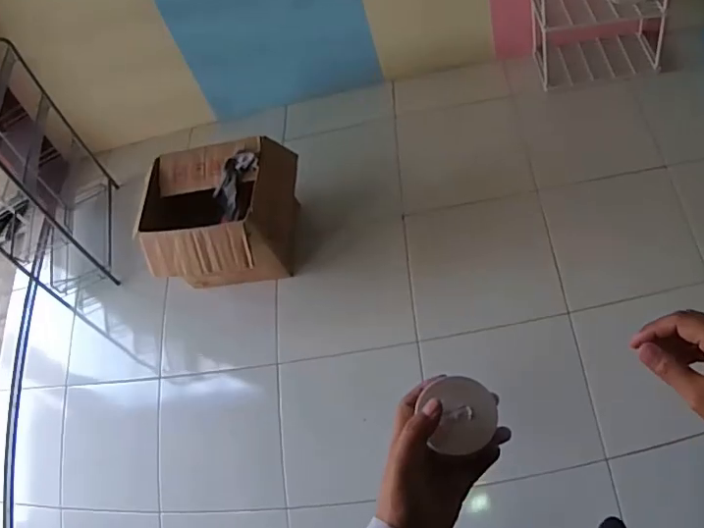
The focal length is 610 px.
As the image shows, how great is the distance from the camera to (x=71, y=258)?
6.639 ft

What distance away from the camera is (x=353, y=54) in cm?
190.0

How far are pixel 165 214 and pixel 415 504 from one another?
1396mm

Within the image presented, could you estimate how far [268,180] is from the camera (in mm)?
1603

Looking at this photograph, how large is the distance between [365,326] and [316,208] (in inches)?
17.01

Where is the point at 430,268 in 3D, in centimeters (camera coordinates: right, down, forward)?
(21.6, 1.2, 166.5)

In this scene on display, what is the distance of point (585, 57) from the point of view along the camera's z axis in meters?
1.863

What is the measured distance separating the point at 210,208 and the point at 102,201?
623 millimetres

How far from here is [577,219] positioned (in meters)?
1.620

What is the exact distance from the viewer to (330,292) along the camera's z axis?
1.702 m

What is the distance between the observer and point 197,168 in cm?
165.7

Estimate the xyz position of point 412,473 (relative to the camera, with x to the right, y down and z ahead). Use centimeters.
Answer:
(3.6, 14.8, 41.0)

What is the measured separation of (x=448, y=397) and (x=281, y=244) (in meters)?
1.314

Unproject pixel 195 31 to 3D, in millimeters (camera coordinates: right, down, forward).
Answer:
(-542, -712, 1808)

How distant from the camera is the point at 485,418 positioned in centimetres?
43.0

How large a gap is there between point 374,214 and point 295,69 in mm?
565

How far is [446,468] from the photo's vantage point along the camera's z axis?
43.3 cm
